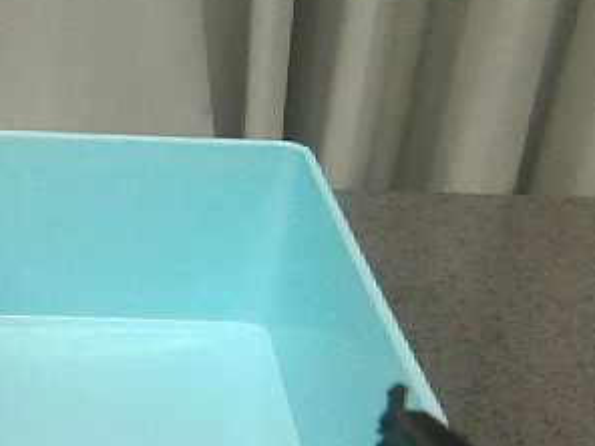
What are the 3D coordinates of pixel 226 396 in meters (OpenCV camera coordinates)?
(-0.033, 0.081, 0.457)

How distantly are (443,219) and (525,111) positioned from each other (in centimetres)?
11.2

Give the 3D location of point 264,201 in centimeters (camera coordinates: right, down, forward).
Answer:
(-1.6, -1.0, 48.7)

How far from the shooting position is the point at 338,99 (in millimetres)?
698

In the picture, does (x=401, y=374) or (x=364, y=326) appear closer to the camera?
(x=401, y=374)

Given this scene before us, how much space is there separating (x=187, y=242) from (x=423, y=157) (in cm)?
30.4

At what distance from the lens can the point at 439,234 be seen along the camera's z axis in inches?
25.57

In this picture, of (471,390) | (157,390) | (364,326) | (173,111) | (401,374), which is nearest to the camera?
(401,374)

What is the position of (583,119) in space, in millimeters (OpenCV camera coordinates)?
(200, -73, 741)

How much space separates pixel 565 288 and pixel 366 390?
0.29 m

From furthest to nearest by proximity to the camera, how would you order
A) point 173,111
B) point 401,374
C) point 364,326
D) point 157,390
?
1. point 173,111
2. point 157,390
3. point 364,326
4. point 401,374

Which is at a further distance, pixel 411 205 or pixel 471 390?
pixel 411 205

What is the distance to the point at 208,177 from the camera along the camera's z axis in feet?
1.57

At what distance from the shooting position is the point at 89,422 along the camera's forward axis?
16.72 inches

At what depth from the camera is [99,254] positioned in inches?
19.13

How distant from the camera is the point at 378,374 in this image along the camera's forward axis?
335 millimetres

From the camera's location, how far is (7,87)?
63.8 cm

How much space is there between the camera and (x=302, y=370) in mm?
435

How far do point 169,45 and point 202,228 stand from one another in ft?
0.63

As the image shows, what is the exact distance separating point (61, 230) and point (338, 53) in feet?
0.92

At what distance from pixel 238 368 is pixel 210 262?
0.06 meters

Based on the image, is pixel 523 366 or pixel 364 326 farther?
pixel 523 366

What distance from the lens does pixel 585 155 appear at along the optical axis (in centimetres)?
74.9
